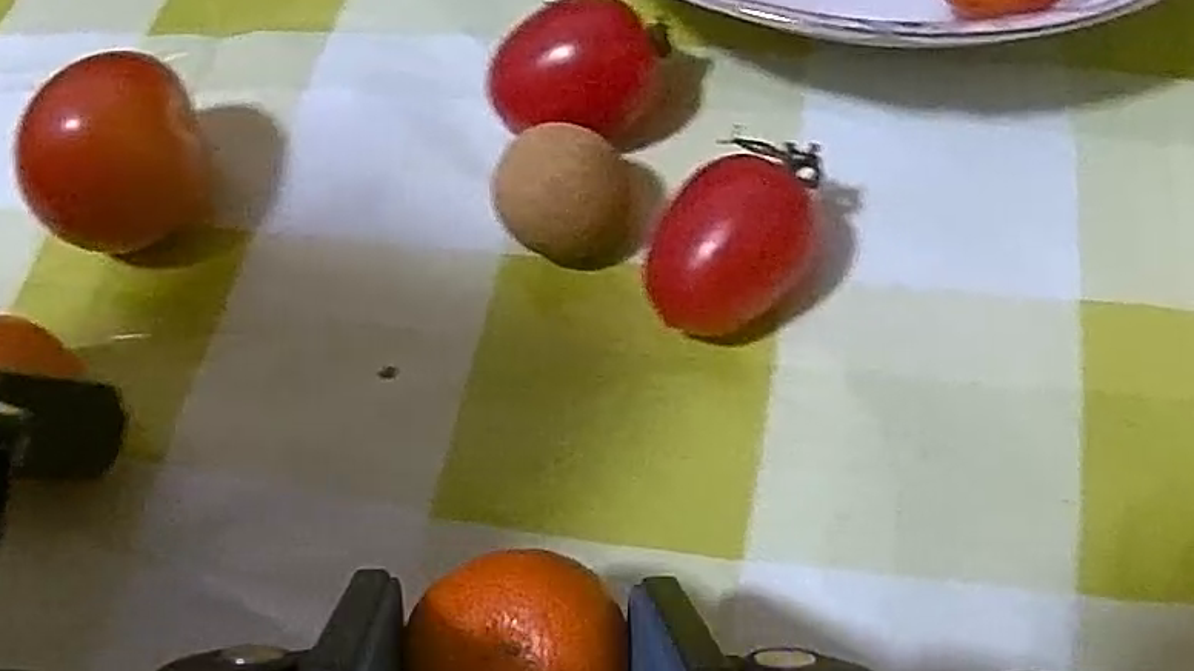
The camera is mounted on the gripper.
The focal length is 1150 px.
Input: To put the large round red tomato at 110,153 at the image centre by turning the camera, should the camera turn left or right?
Output: Left
Input: Suppose the small tan round fruit at 562,188 and the orange fruit at 511,647 were shifted, keeping their distances from the camera, so it looked straight through both. Which would be at the back, the orange fruit at 511,647 or the small tan round fruit at 562,188?
Output: The small tan round fruit
Input: If the large round red tomato at 110,153 were pushed toward the left edge of the photo, would it get horizontally farther from the small tan round fruit at 562,188?
Output: Yes
